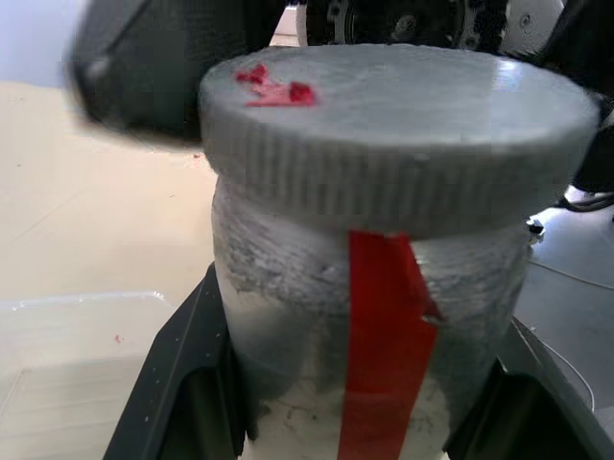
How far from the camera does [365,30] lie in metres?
0.115

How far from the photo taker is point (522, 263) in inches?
2.31

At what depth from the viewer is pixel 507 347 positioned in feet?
0.200

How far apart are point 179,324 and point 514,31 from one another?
12.0 cm

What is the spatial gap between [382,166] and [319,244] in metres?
0.014

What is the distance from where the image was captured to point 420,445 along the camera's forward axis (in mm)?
62

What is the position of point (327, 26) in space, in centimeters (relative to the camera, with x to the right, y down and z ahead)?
(0.6, -6.3, 11.5)

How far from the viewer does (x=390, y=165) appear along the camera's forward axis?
47 millimetres

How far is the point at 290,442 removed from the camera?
63mm

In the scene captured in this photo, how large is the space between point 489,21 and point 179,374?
12.4cm

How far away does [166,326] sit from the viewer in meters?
0.065

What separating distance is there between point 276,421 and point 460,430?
3.2 cm

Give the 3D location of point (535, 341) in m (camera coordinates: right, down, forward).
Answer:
(0.039, 0.019, 0.063)

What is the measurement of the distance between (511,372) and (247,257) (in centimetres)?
4.4

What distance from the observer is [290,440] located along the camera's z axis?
2.46 inches

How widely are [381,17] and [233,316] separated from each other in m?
0.101

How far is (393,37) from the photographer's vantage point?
116mm

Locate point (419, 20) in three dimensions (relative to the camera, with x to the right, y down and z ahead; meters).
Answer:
(0.034, -0.064, 0.114)
